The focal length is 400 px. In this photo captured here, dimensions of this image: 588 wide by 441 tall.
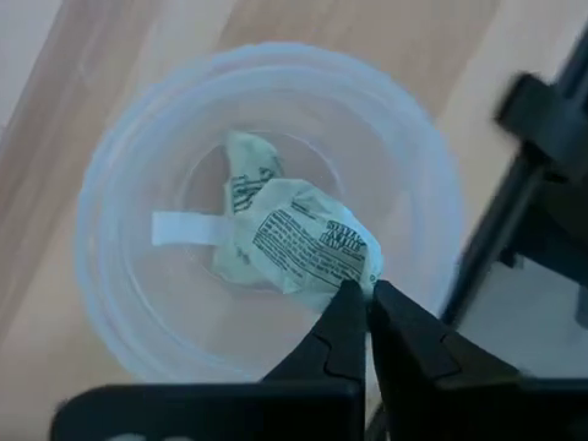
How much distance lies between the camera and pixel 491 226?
0.187m

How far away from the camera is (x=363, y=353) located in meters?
0.067

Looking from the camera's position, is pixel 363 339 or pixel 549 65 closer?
pixel 363 339

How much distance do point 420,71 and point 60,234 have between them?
6.06 inches

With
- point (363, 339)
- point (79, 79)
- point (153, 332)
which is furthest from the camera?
point (153, 332)

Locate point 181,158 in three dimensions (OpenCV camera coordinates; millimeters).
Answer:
(-41, -23, 151)

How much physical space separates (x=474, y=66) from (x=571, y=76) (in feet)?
0.181

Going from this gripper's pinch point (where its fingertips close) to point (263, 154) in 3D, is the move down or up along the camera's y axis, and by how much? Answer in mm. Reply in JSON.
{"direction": "up", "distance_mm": 44}

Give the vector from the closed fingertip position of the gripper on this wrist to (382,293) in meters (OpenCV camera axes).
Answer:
(0.003, -0.003, -0.014)

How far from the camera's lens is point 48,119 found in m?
0.141

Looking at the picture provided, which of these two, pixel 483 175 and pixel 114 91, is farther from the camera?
pixel 483 175

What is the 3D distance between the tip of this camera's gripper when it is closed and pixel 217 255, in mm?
66

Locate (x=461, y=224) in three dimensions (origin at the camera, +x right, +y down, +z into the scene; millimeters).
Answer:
(80, 2, 184)

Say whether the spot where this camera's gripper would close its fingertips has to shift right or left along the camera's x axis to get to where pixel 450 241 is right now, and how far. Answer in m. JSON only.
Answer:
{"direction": "right", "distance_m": 0.056}

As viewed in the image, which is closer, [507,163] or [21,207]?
[21,207]

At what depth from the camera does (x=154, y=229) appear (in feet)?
0.506

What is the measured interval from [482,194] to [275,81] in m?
0.109

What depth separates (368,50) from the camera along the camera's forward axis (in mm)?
157

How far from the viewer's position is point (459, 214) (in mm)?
182

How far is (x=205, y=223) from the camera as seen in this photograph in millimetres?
156

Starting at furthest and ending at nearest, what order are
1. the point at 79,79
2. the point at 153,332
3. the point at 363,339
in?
1. the point at 153,332
2. the point at 79,79
3. the point at 363,339

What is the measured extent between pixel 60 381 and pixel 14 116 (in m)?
0.100

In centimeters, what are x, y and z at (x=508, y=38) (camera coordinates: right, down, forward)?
(9.5, -8.1, 16.8)

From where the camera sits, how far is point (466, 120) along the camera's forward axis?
172mm

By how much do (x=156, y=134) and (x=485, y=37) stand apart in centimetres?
14.2

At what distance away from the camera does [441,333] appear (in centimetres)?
7.2

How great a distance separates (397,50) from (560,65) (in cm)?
8.5
